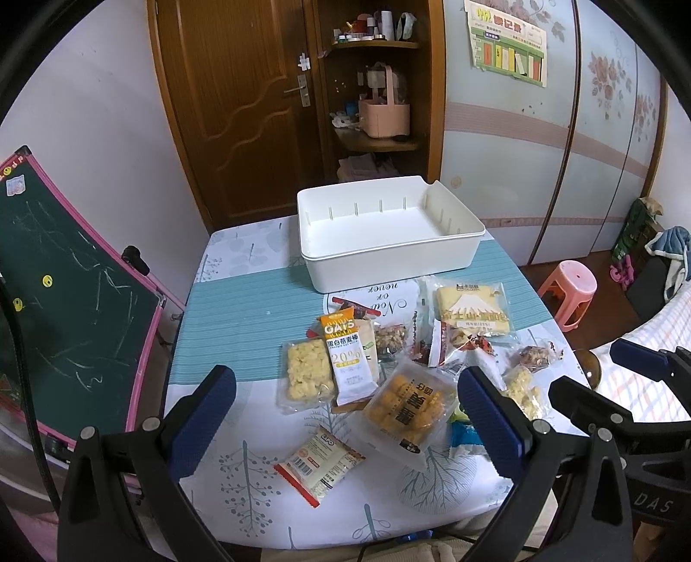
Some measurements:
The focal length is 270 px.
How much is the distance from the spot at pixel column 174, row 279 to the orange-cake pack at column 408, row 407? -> 53.4 inches
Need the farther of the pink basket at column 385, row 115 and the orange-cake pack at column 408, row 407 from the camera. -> the pink basket
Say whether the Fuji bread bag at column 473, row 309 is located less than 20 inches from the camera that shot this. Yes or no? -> yes
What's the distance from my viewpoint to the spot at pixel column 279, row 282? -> 18.7 inches
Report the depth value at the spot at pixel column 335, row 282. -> 16.8 inches
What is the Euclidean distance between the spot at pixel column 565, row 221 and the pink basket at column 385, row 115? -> 48.3 inches
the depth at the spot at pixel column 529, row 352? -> 11.8 inches
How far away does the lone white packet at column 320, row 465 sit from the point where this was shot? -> 9.9 inches
